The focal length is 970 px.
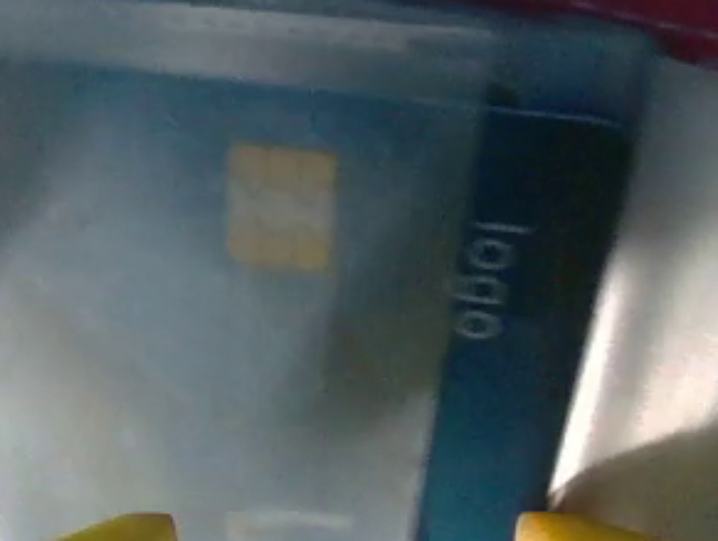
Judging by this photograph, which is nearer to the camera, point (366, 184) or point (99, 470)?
point (366, 184)

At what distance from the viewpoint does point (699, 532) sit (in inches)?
3.59

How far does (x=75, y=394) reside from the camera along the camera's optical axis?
10.7 cm

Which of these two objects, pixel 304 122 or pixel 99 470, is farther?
pixel 99 470

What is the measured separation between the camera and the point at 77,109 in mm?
88

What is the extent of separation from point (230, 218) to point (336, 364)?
17 millimetres

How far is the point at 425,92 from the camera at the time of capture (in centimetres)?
7.7

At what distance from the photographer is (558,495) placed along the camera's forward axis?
9.6cm

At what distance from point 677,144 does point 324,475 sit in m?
0.049

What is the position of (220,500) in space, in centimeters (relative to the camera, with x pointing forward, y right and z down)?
(10.7, -1.5, 2.5)

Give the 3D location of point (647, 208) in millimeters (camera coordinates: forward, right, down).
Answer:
(79, 23, -5)

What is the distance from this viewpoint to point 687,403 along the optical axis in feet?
0.281

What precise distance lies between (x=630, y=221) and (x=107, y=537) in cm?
5.2

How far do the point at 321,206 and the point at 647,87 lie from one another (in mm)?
29

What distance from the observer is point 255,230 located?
88 millimetres

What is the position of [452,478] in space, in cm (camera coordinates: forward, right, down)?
(9.6, 0.9, 2.0)

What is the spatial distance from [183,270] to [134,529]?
0.079ft

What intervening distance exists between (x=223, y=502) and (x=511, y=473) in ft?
0.108

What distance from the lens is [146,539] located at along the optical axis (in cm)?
8.4

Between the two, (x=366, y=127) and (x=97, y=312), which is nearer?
(x=366, y=127)

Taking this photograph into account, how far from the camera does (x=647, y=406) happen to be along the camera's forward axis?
0.287 ft
